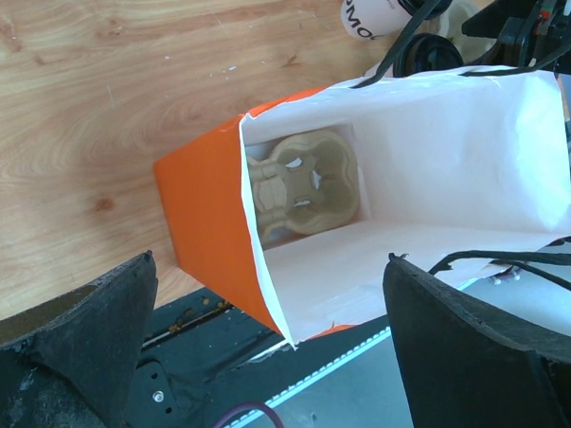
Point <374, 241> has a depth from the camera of 37 centimetres.
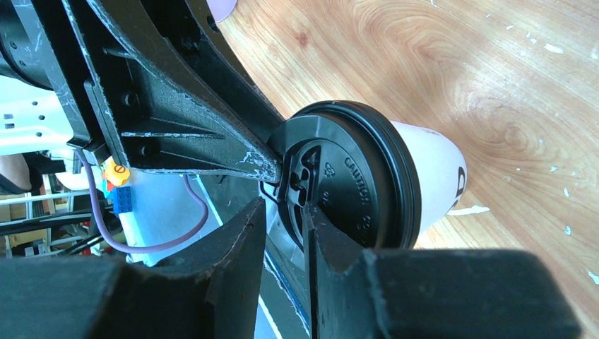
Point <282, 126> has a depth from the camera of 15 centimetres.
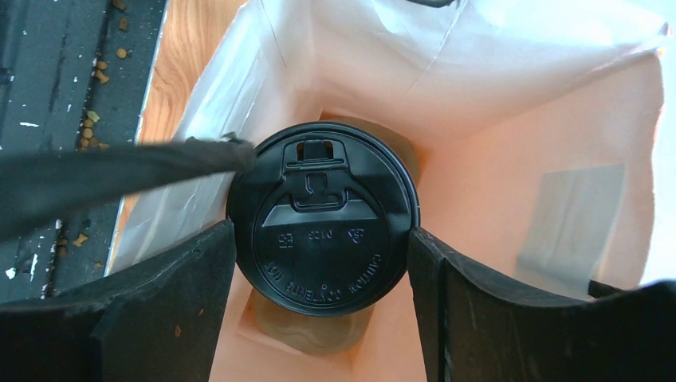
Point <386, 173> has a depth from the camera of 14 centimetres.
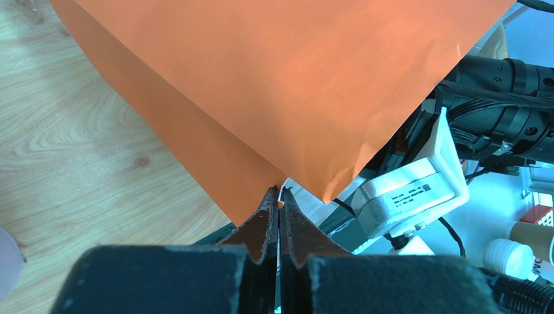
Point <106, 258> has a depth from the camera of 3 centimetres.
